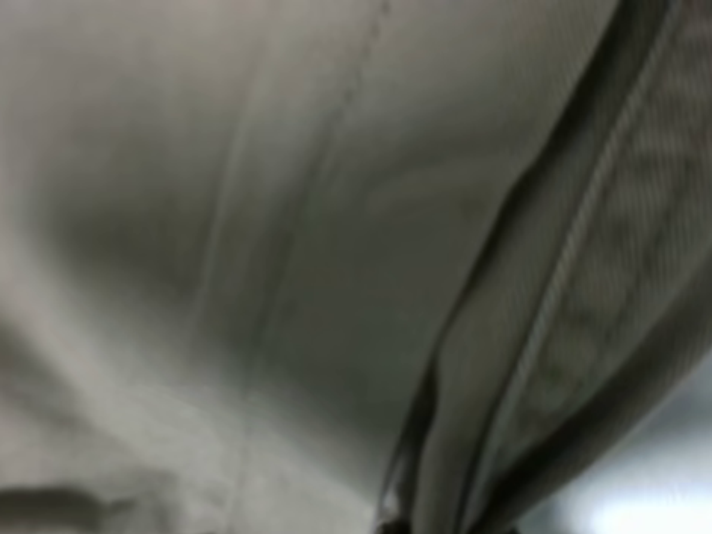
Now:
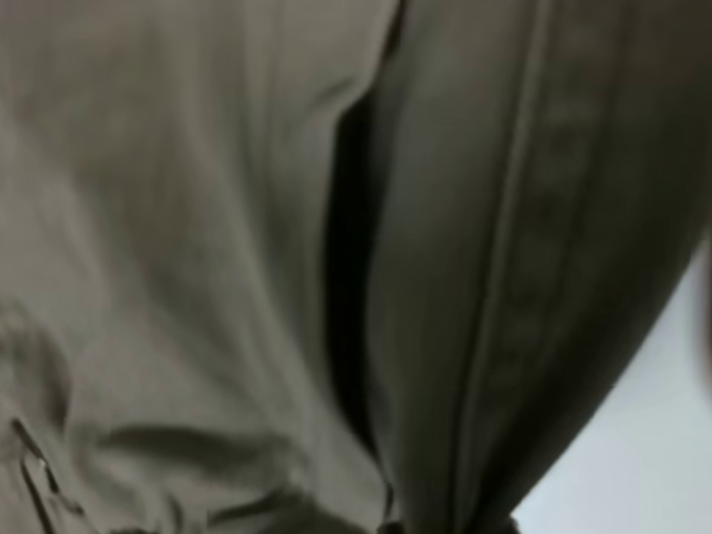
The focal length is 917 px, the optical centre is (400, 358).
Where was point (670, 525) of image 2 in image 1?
out of view
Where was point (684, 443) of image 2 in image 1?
out of view
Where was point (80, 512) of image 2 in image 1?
out of view
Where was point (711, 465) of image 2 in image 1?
out of view
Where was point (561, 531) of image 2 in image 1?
out of view
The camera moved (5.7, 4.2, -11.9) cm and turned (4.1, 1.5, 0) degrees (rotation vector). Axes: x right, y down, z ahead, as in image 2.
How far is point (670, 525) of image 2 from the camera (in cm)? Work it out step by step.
Match in image 1: out of view, so can't triangulate
Depth: about 25.4 cm
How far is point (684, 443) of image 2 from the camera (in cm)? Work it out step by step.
Match in image 1: out of view, so can't triangulate
Depth: about 24.8 cm
